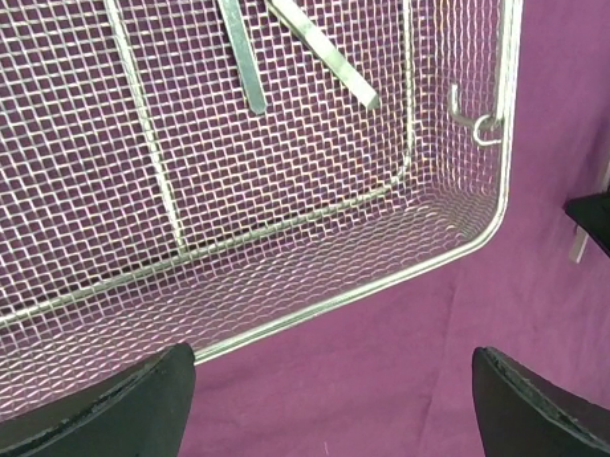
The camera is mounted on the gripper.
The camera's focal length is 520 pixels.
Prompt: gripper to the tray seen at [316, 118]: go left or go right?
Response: Left

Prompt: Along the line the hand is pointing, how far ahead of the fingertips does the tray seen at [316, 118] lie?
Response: About 0.173m

